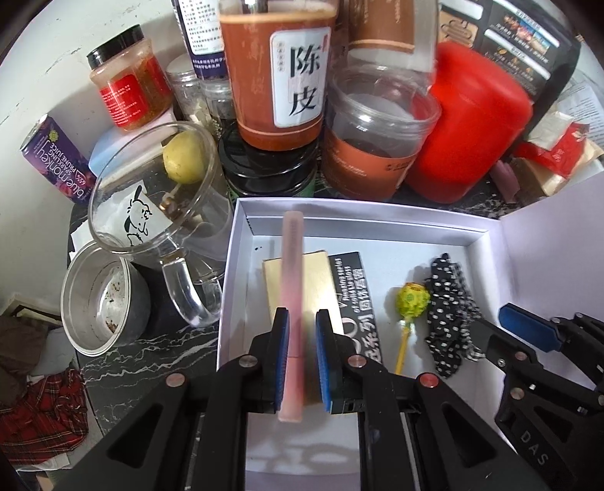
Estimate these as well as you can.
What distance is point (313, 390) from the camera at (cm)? I'd estimate 12.5 cm.
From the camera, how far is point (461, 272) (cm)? Approximately 17.4 cm.
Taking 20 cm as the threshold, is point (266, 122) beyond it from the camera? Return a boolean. False
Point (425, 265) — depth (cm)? It's roughly 19.8 cm from the lens.
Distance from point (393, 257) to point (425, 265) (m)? 0.035 m
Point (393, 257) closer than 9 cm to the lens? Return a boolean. False
